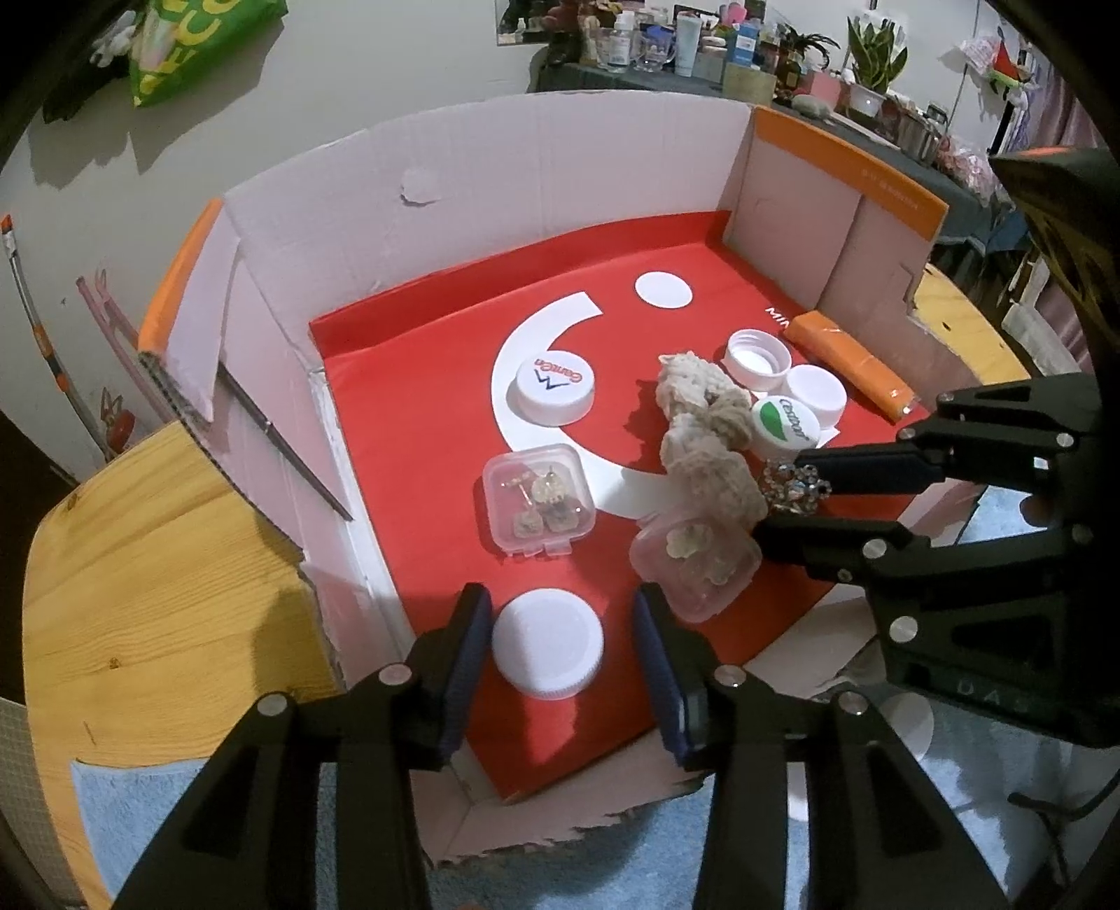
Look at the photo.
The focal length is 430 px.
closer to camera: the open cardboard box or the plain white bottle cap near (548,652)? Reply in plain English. Comparing the open cardboard box and the plain white bottle cap near (548,652), the smaller distance from the camera belongs to the plain white bottle cap.
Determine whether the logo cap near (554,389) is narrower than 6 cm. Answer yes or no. Yes
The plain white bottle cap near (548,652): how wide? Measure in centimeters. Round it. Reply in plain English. The width across the plain white bottle cap near (548,652) works out to 3 cm.
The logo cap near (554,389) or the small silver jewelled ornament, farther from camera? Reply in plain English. Ranking the logo cap near (554,389) and the small silver jewelled ornament by depth, the farther comes out as the logo cap.
